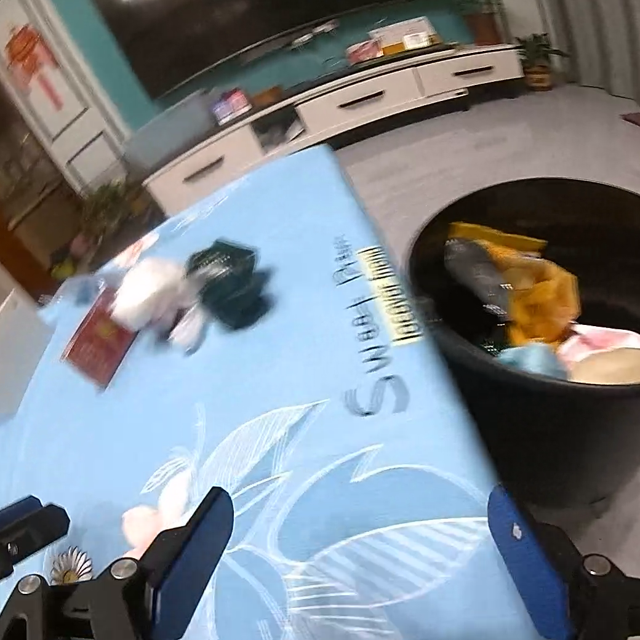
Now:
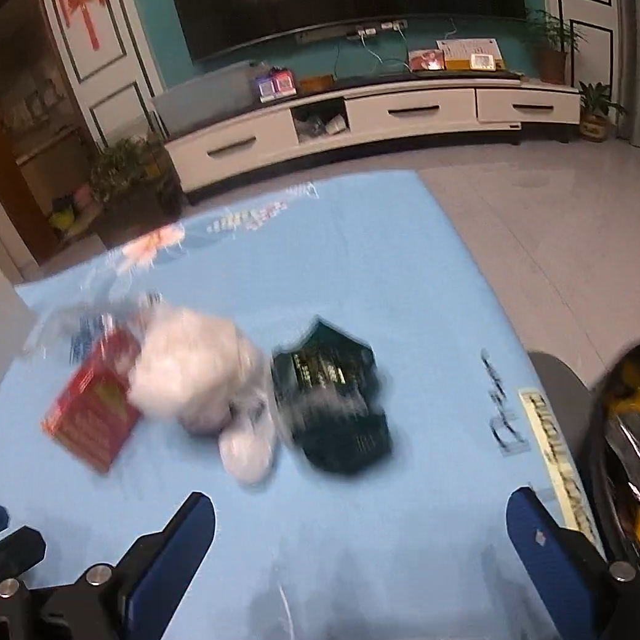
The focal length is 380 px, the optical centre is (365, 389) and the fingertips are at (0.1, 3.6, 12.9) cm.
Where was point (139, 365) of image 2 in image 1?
[118, 296]
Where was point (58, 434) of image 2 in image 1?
[71, 356]
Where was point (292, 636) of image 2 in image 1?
[201, 433]
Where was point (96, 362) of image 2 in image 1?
[95, 309]
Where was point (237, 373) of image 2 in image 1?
[177, 285]
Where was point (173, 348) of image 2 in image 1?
[136, 279]
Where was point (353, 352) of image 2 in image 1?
[239, 251]
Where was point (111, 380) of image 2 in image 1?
[105, 319]
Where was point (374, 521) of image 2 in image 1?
[255, 347]
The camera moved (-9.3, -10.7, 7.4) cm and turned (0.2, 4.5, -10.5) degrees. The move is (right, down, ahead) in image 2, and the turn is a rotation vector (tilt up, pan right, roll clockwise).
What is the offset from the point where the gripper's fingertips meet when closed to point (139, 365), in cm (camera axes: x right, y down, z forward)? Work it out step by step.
Same point in image 1: (118, 296)
Lens distortion: too large to triangulate
Estimated depth ≈ 18.3 cm
Right of the camera ≈ -12.5 cm
Down from the camera ≈ -1.3 cm
Offset = (right, down, depth) - fingertips = (-12.5, -1.3, 18.3) - (0.1, 3.6, 12.9) = (-12.6, -4.9, 5.4) cm
Between the fingers? no
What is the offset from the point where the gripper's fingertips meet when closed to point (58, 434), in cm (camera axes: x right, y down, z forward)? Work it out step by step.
Same point in image 1: (71, 356)
Lens distortion: too large to triangulate
Estimated depth ≈ 17.6 cm
Right of the camera ≈ -18.9 cm
Down from the camera ≈ 2.7 cm
Offset = (right, down, depth) - fingertips = (-18.9, 2.7, 17.6) - (0.1, 3.6, 12.9) = (-19.0, -0.9, 4.7) cm
Between the fingers? no
